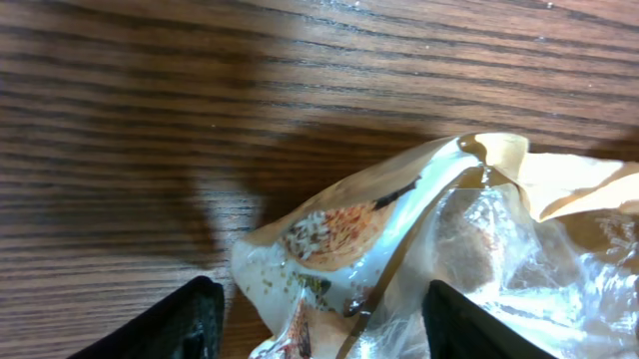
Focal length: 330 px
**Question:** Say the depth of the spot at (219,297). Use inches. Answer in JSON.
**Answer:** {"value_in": 4.0}

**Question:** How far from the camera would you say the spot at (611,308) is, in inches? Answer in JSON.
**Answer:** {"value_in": 5.0}

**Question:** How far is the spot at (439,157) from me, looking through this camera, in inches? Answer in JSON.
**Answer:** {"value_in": 3.8}

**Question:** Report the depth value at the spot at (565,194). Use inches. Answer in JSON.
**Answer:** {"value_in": 4.5}

